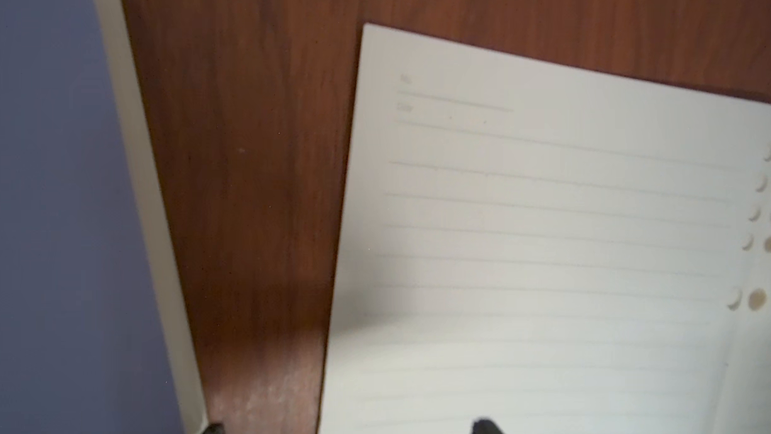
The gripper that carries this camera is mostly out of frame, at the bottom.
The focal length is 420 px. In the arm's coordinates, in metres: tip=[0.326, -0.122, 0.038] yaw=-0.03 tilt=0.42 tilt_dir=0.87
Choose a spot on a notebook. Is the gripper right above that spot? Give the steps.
Notebook: at (650, 272)
Going straight down, the gripper lands at: (332, 373)
Offset right in the image ≈ 0.109 m
Offset up in the image ≈ 0.018 m
Image right, in the arm's axes = (cos(yaw), sin(yaw)) = (cos(-0.03), sin(-0.03)) = (1.000, -0.030)
Image up, in the arm's axes = (-sin(yaw), cos(yaw)) = (0.030, 1.000)
Move = offset right × image right + offset up × image up = 0.109 × (1.000, -0.030) + 0.018 × (0.030, 1.000) = (0.110, 0.015) m
Target = tip + move = (0.326, -0.122) + (0.110, 0.015) = (0.436, -0.107) m
Distance to move = √(0.110² + 0.015²) = 0.111 m
Lined up (within 0.02 m)? 0.111 ≥ 0.02, so no
